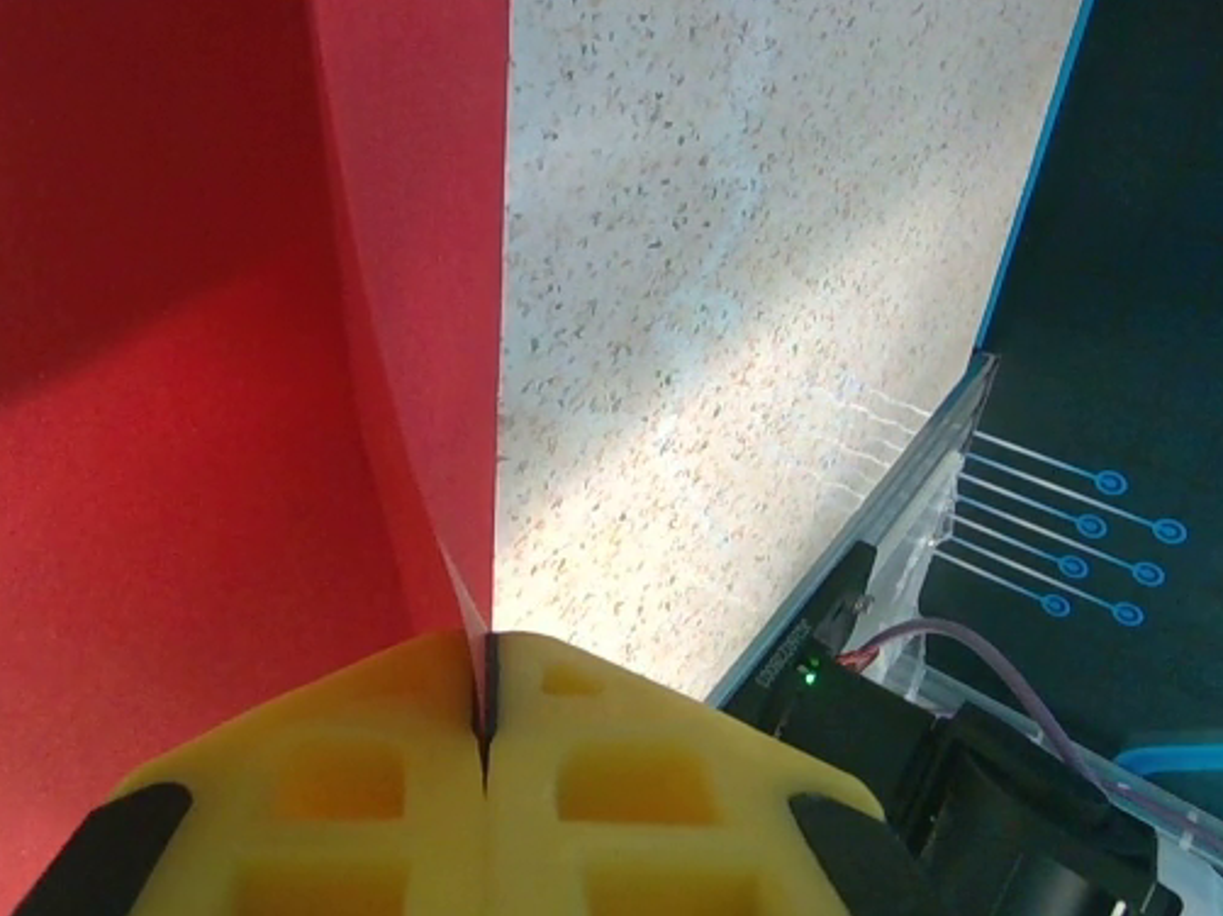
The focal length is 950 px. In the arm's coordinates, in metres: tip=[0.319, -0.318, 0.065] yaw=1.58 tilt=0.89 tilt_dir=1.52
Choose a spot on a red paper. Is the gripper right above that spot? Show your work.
Red paper: at (62, 198)
Spot straight below the gripper: (173, 468)
Gap right in the picture ≈ -0.007 m
Gap up in the picture ≈ 0.039 m
Picture right, in the arm's axes = (cos(yaw), sin(yaw)) = (cos(1.58), sin(1.58)) = (-0.009, 1.000)
Picture up, in the arm's axes = (-sin(yaw), cos(yaw)) = (-1.000, -0.009)
Move = gap right × picture right + gap up × picture up = -0.007 × (-0.009, 1.000) + 0.039 × (-1.000, -0.009) = (-0.039, -0.007) m
New position = tip + move = (0.319, -0.318) + (-0.039, -0.007) = (0.280, -0.325) m
Distance to move = √((-0.039)² + (-0.007)²) = 0.040 m
Lined up (within 0.02 m)? 0.040 ≥ 0.02, so no
